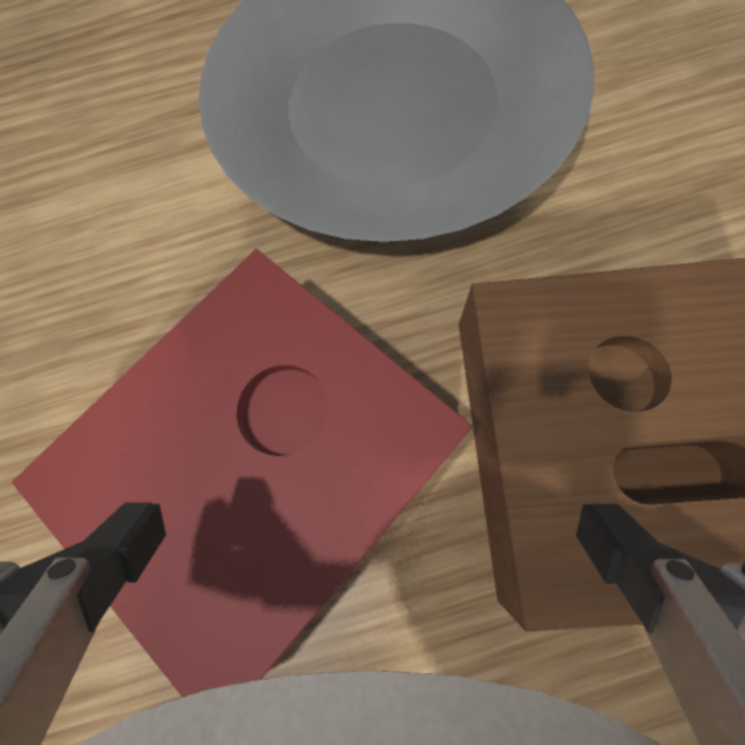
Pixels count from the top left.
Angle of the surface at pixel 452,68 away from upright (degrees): 90 deg
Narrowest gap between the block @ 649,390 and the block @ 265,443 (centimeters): 0.8 cm
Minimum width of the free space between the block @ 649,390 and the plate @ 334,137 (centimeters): 3.7 cm
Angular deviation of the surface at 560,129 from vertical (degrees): 66 deg
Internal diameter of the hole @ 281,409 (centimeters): 3.4 cm
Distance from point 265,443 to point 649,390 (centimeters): 14.6 cm
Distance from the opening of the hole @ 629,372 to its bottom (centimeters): 1.1 cm
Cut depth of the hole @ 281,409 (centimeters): 0.7 cm
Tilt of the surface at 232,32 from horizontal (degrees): 23 deg
